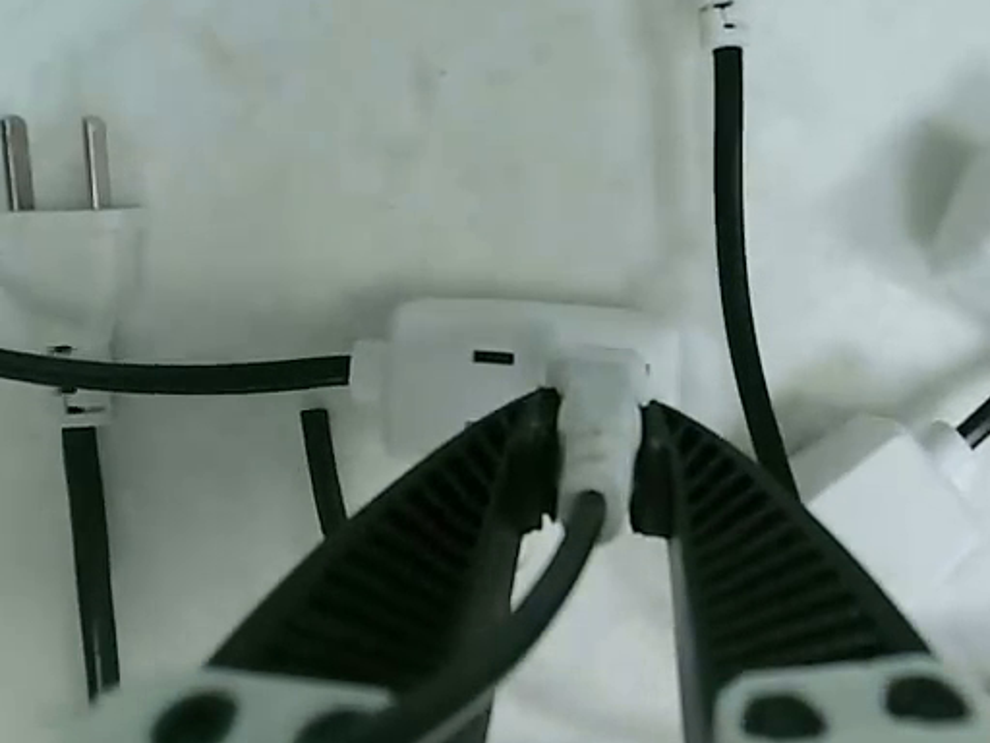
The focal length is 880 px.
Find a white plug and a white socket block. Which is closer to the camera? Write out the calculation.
White plug: at (590, 420), depth ≈ 12.8 cm
White socket block: at (457, 364), depth ≈ 16.3 cm
Compare the depths: 12.8 < 16.3
Closer: white plug
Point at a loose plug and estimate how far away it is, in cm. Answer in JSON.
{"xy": [70, 242], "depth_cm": 16.1}
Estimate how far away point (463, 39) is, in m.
0.17
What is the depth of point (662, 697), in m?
0.17
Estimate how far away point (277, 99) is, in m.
0.16
